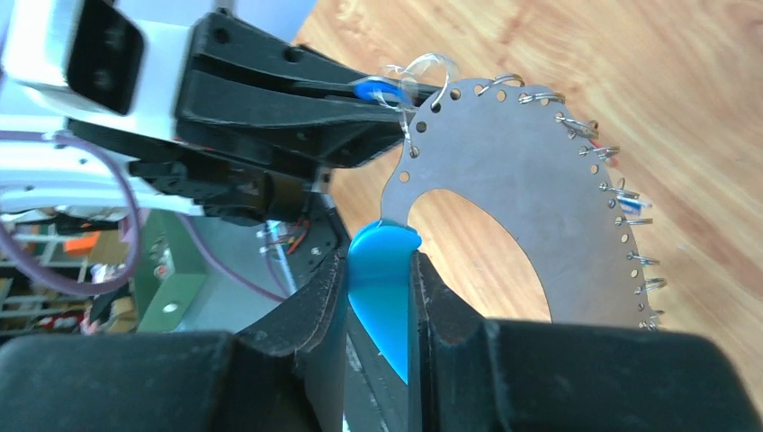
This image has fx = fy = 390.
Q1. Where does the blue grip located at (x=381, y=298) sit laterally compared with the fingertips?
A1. right by 0.008 m

